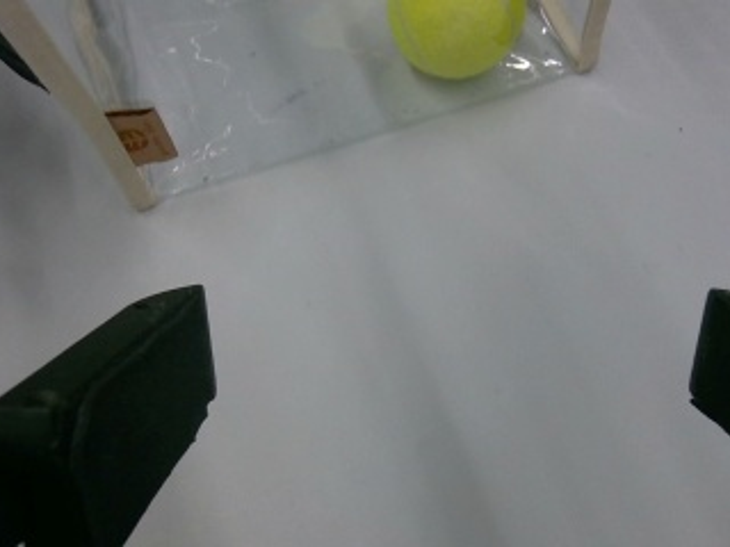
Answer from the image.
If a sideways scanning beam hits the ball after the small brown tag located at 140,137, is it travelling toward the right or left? right
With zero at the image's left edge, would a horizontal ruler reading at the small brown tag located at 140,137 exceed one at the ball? no
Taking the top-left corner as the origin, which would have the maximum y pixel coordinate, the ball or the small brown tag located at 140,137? the small brown tag
